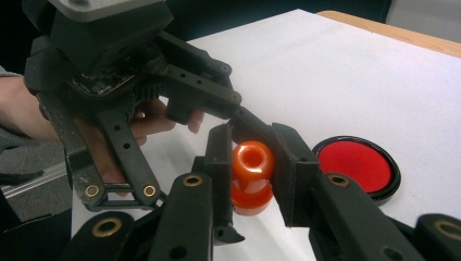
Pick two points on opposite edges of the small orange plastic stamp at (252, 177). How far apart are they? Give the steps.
Actual span ≈ 3.2 cm
Endpoints: (251, 215), (254, 142)
Span in pixels = √((254 - 251)² + (215 - 142)²) = 73 px
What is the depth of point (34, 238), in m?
0.283
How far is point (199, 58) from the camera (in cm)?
14.5
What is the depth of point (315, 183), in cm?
7.4
